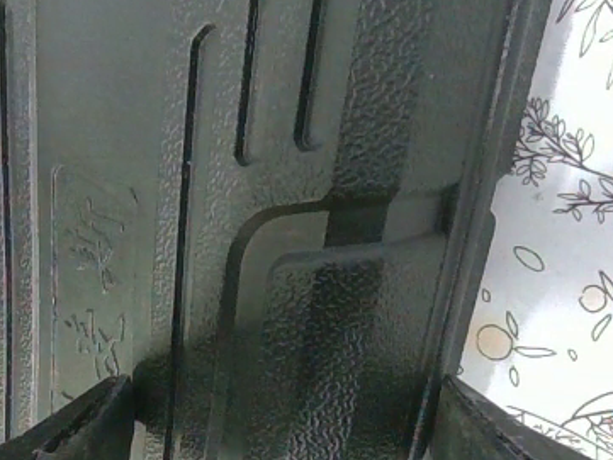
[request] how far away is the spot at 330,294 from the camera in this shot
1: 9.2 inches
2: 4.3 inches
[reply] 2
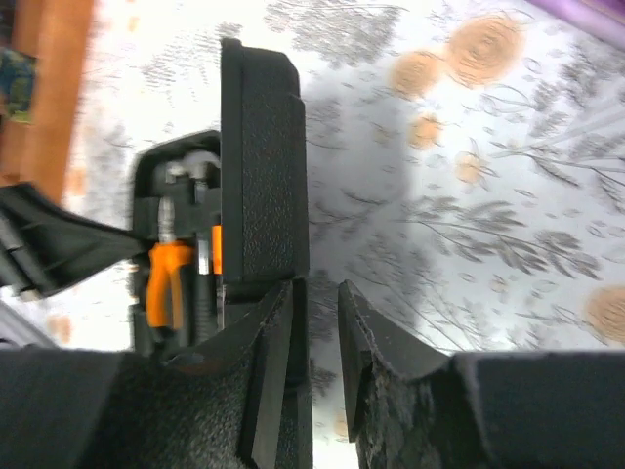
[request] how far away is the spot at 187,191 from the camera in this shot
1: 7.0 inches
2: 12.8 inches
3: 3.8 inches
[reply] 2
